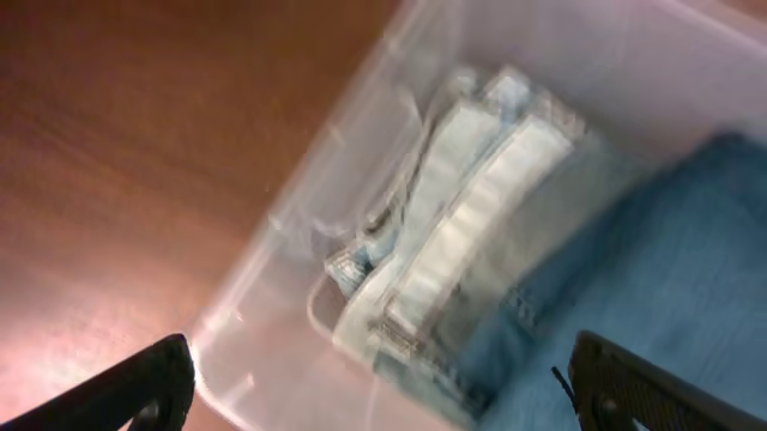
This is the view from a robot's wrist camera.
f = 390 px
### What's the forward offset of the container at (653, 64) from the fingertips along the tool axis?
The container at (653, 64) is 8.4in ahead.

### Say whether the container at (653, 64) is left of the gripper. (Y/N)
N.

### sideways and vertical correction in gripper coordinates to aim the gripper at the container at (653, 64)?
Move the gripper 7.3in to the right and 2.0in up.

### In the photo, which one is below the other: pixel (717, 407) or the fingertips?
In the photo, pixel (717, 407) is below the fingertips.

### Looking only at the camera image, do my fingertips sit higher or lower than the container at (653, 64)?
The fingertips are lower in the camera image.

